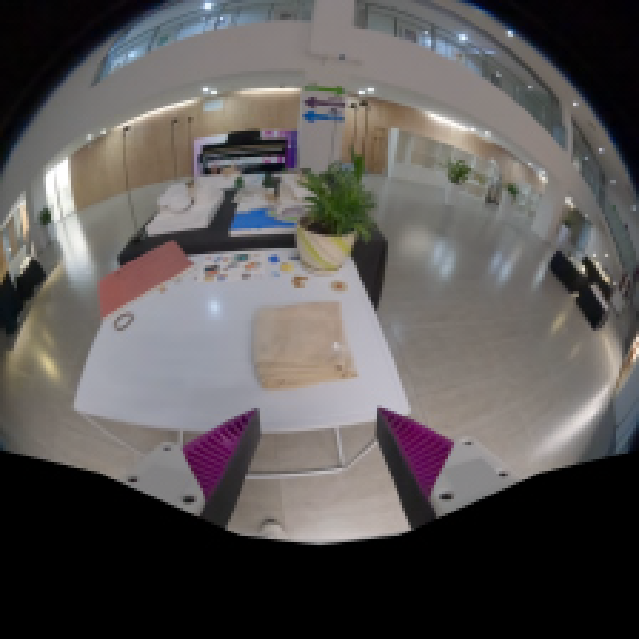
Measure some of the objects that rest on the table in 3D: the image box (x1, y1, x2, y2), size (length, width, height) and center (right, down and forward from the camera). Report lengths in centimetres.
1. folded beige cloth: [254, 302, 357, 388], [21.1, 20.7, 3.8], [-3.8, 4.8, 55.7] cm

